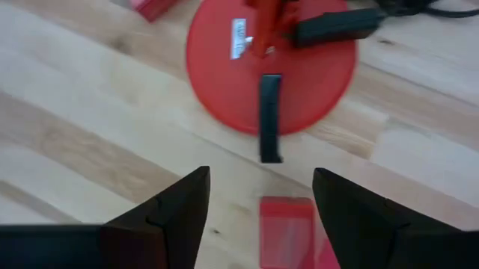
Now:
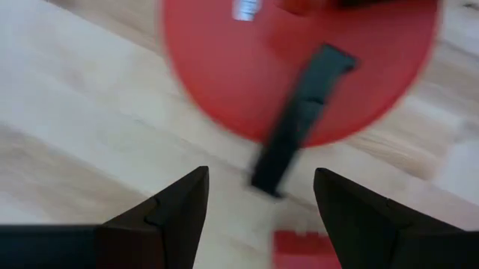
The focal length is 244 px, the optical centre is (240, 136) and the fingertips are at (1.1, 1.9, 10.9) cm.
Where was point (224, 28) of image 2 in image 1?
[224, 64]
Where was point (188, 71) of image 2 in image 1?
[202, 90]
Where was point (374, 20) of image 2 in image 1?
[314, 55]
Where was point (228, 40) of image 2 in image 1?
[226, 71]
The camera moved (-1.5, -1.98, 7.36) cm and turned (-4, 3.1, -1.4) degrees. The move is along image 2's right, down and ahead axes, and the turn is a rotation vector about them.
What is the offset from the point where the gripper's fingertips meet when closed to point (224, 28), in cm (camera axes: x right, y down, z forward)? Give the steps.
In image 1: (224, 64)
Lens distortion: small, but the shift is too small to rely on once the turn is undone
Depth ~ 12.1 cm
Right of the camera = (x - centre x) * depth / focal length = (224 - 240) * 12.1 / 244 = -0.8 cm
Down from the camera = (y - centre y) * depth / focal length = (28 - 136) * 12.1 / 244 = -5.4 cm
Offset = (right, down, depth) - fingertips = (-0.8, -5.4, 12.1) - (1.1, 1.9, 10.9) = (-1.9, -7.3, 1.2) cm
Would closing now pinch that exact spot? no
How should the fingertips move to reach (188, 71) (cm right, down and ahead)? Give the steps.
In image 1: (202, 90)
Lens distortion: small
Without the rotation = (202, 90) rotated by (4, -3.1, 1.4) degrees = (189, 70)
Disparity in x = 189 - 188 = 1 px, too small to triangulate
Depth ~ 12.6 cm
Right of the camera = (x - centre x) * depth / focal length = (188 - 240) * 12.6 / 244 = -2.7 cm
Down from the camera = (y - centre y) * depth / focal length = (71 - 136) * 12.6 / 244 = -3.4 cm
Offset = (right, down, depth) - fingertips = (-2.7, -3.4, 12.6) - (1.1, 1.9, 10.9) = (-3.8, -5.3, 1.7) cm
Would closing now pinch that exact spot? no
